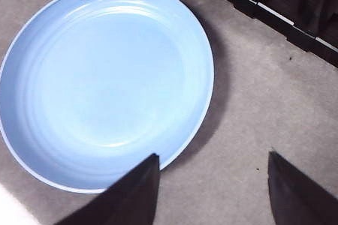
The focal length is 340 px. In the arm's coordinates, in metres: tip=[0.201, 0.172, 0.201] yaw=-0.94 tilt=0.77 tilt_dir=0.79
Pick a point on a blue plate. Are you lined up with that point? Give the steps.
Blue plate: at (104, 80)
Going straight down, the gripper lands at: (242, 195)
Gap right in the picture ≈ -0.129 m
Gap up in the picture ≈ 0.104 m
Picture right, in the arm's axes = (cos(yaw), sin(yaw)) = (cos(-0.94), sin(-0.94)) = (0.590, -0.808)
Picture up, in the arm's axes = (-sin(yaw), cos(yaw)) = (0.808, 0.590)
Move = gap right · picture right + gap up · picture up = -0.129 · (0.590, -0.808) + 0.104 · (0.808, 0.590) = (0.008, 0.166) m
New position = tip + move = (0.201, 0.172) + (0.008, 0.166) = (0.209, 0.338) m
Length of the move = √(0.008² + 0.166²) = 0.166 m
Lined up (within 0.02 m)? 0.166 ≥ 0.02, so no
